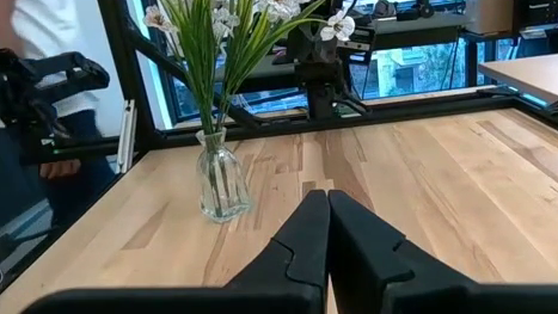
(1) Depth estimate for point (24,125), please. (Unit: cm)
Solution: 80.0
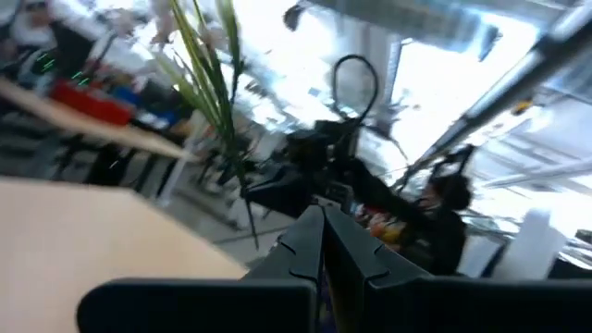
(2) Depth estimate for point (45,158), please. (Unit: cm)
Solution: 240.1
